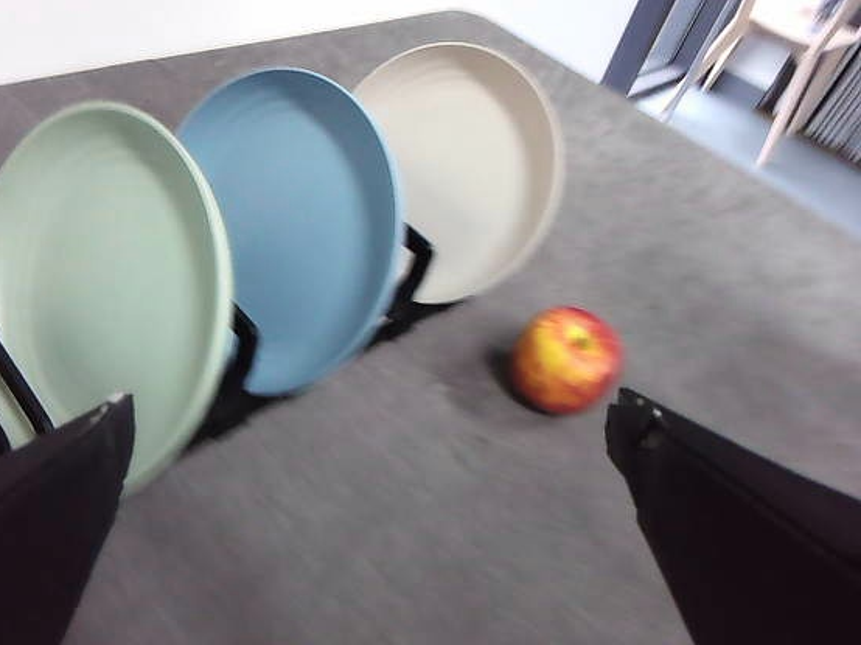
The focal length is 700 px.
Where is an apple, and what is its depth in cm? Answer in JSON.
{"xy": [569, 353], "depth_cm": 47.5}
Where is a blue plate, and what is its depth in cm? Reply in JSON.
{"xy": [292, 159], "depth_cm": 45.3}
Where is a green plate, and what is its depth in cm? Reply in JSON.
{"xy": [100, 271], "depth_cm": 39.6}
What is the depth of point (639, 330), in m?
0.604
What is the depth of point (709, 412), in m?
0.548
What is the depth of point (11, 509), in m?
0.093
